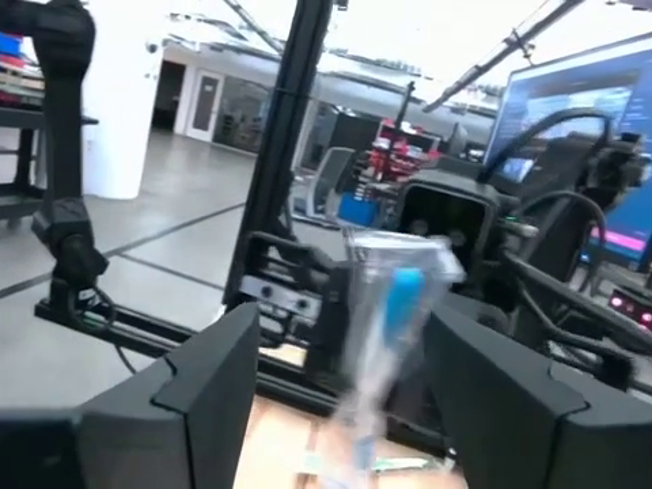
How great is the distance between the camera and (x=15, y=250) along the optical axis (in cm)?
261.2

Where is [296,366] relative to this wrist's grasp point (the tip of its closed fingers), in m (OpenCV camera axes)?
(-0.048, 0.160, 0.539)

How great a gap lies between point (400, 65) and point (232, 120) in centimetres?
201.7

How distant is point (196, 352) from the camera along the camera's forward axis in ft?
0.249

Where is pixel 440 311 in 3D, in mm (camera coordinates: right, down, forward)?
(26, 15, 102)

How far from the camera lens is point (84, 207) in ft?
1.976

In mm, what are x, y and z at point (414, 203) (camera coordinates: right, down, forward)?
(45, -21, 227)

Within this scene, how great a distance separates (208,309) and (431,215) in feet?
8.047

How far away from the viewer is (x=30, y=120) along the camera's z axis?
2.558 metres

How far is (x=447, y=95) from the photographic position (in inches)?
183.36

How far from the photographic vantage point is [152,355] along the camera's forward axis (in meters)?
0.600

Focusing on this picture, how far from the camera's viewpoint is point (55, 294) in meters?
0.579

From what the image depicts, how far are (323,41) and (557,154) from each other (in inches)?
10.59

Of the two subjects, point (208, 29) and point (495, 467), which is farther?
point (208, 29)

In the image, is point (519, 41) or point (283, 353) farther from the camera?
point (519, 41)

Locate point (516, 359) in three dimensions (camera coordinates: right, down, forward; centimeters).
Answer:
(3.2, 2.0, 7.7)

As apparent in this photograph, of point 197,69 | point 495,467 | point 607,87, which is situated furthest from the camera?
point 197,69

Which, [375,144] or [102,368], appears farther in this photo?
[375,144]

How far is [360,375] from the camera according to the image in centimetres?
13.9

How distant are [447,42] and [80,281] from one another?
4702 mm

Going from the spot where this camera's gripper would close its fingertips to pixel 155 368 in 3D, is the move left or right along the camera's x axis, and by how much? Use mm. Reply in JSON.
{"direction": "left", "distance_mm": 31}

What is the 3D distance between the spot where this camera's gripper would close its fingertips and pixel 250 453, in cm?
43.1

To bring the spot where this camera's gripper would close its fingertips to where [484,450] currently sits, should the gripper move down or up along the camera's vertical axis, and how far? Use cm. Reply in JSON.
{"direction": "down", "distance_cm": 1.7}

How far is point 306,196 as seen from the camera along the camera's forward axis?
3682 mm

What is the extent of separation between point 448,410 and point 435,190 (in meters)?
0.146

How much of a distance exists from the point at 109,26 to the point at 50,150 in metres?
3.499

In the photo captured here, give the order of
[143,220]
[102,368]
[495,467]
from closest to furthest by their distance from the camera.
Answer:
1. [495,467]
2. [102,368]
3. [143,220]
